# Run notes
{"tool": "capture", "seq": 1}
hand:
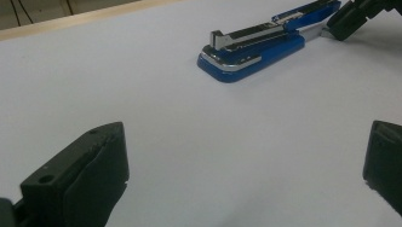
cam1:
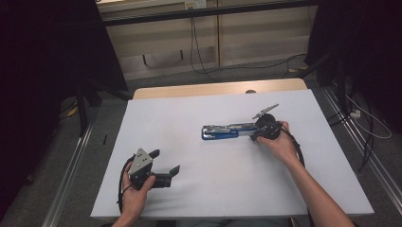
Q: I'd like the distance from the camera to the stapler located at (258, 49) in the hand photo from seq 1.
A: 28.4cm.
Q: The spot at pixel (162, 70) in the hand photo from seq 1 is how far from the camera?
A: 28.1cm.
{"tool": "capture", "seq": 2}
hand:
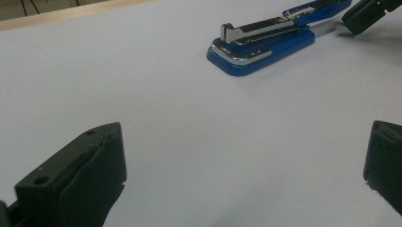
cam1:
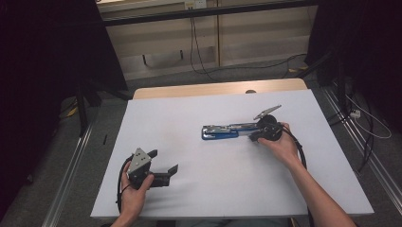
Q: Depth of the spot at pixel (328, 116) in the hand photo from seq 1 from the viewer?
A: 22.3cm.
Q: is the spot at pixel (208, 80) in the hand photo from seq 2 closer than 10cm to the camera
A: No.
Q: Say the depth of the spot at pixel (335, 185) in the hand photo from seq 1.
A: 17.2cm.
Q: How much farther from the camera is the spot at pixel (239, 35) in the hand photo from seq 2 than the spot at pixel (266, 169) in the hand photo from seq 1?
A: 7.6cm.
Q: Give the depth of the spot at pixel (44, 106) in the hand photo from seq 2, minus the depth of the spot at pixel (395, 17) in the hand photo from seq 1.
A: -15.8cm.
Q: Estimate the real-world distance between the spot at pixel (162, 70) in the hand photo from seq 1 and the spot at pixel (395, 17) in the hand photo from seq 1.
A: 37.3cm.
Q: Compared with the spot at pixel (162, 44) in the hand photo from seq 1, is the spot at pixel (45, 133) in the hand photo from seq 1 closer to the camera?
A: Yes.
